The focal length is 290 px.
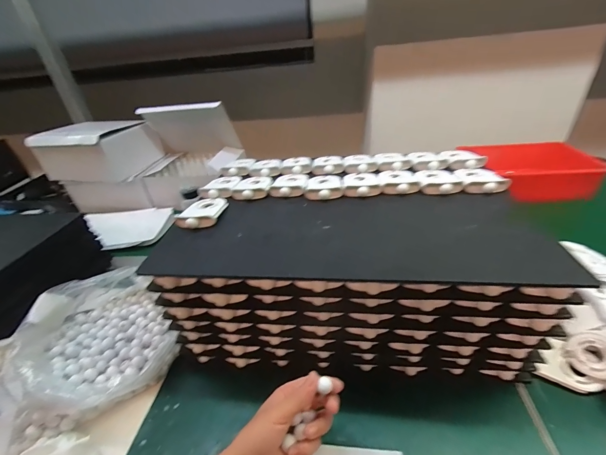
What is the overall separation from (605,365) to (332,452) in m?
0.359

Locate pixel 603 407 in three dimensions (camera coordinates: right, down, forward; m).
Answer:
(0.375, 0.224, 0.364)

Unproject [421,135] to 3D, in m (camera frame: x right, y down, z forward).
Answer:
(0.531, -0.411, 1.305)

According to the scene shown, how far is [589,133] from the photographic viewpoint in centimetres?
108.4

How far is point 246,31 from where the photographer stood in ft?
5.163

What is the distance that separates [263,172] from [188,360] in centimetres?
33.3

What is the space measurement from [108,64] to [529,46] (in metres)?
1.492

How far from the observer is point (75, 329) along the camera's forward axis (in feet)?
1.513

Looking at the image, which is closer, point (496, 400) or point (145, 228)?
point (496, 400)

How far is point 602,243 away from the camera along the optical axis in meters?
1.009

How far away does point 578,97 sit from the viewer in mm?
1074

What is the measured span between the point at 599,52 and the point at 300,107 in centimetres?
127.4

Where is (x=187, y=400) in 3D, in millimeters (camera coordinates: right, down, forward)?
(-160, 240, 405)

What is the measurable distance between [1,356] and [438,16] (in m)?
1.590

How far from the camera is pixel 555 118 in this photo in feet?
3.733

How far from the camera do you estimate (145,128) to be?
0.854 meters

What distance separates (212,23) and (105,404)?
158.4cm

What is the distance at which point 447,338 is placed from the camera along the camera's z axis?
357mm

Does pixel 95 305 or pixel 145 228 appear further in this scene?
pixel 145 228

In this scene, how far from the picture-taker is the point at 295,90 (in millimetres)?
1679

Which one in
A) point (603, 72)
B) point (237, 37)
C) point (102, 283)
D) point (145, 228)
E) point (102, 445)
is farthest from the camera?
point (237, 37)

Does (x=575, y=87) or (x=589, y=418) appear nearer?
(x=589, y=418)

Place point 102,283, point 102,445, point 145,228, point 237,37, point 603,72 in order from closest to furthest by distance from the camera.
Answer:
point 102,445 < point 102,283 < point 145,228 < point 603,72 < point 237,37
